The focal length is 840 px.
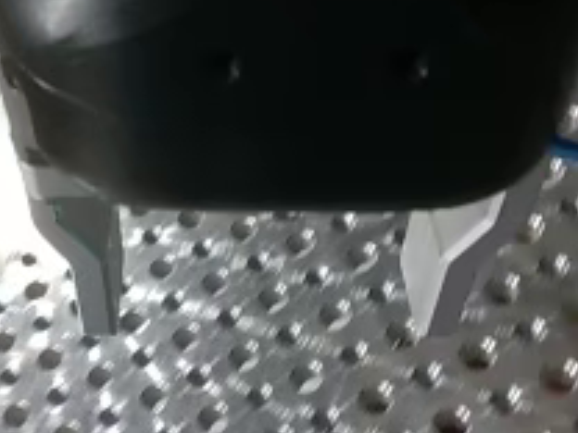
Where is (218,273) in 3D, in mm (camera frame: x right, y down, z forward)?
(-22, 18, 259)

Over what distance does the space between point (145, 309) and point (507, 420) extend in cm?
11.0

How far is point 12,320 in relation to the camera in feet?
0.876

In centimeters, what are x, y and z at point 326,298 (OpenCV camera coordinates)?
(1.1, 2.4, 24.4)

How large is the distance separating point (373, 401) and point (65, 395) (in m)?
0.092

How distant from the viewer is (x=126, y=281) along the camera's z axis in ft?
0.868

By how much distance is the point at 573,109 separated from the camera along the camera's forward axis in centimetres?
26.1

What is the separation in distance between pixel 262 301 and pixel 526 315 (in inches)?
2.88

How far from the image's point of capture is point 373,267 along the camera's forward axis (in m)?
0.246

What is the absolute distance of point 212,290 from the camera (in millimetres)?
260

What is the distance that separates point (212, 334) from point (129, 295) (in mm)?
34

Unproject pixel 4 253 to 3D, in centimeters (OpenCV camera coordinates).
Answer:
(-9.9, 1.3, 28.5)

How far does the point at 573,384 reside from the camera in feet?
0.699

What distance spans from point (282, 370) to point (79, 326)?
0.070m

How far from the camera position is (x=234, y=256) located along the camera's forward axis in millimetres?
261

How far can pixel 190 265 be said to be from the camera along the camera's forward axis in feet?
0.864

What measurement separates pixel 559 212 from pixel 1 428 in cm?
17.2

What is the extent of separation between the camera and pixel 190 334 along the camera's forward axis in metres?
0.249
